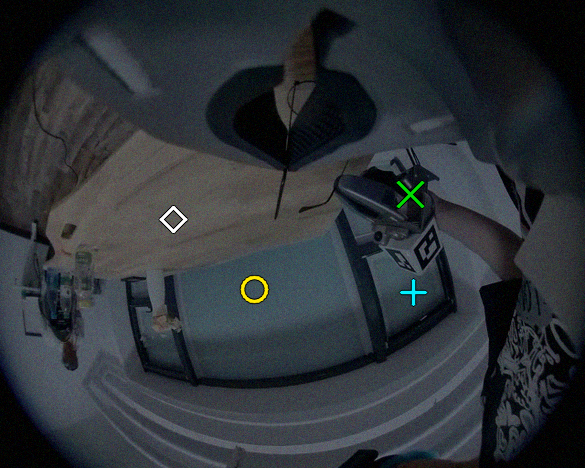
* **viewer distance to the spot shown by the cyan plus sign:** 956mm
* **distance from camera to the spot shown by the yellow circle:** 1083mm
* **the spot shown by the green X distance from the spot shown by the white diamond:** 452mm
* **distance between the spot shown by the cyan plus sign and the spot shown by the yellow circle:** 1420mm
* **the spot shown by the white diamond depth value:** 252mm
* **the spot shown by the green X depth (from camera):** 165mm
